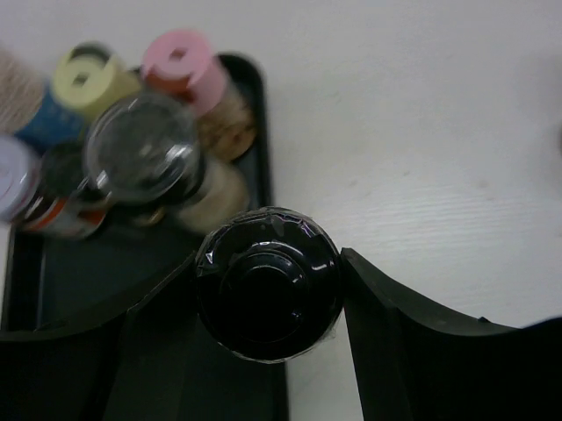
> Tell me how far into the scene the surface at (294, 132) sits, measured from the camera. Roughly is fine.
approx. 32 centimetres
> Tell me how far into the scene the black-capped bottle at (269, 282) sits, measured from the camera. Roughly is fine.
approx. 12 centimetres
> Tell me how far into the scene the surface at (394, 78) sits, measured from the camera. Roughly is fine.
approx. 31 centimetres
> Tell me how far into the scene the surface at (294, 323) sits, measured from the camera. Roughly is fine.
approx. 12 centimetres
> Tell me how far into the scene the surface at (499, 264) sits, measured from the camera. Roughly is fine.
approx. 27 centimetres
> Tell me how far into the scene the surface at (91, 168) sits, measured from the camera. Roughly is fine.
approx. 18 centimetres
